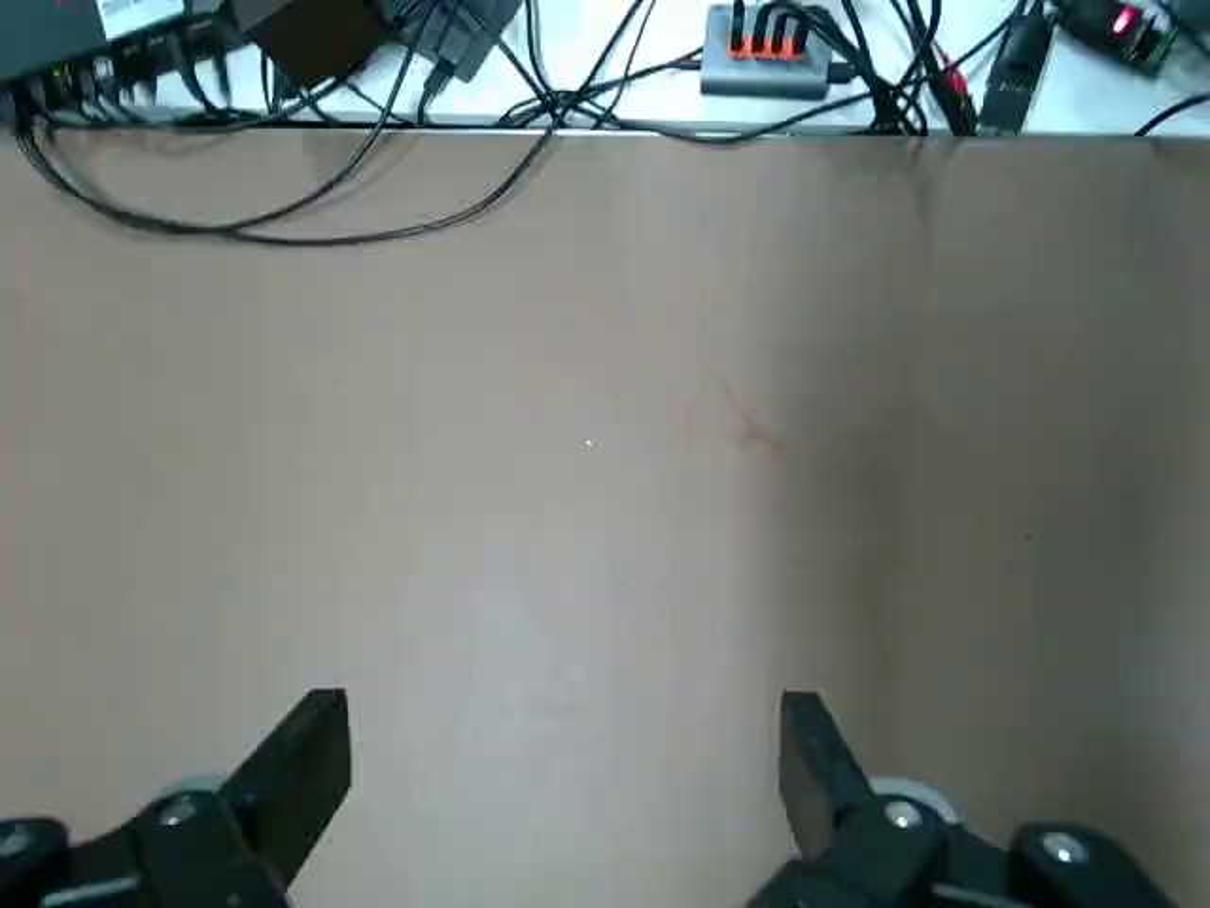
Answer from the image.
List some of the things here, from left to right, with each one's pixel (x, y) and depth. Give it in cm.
- black cable: [135, 218], 62.6 cm
- black cable: [180, 61], 60.5 cm
- black cable: [441, 74], 59.9 cm
- black cable: [534, 38], 59.3 cm
- black power adapter: [1016, 72], 54.5 cm

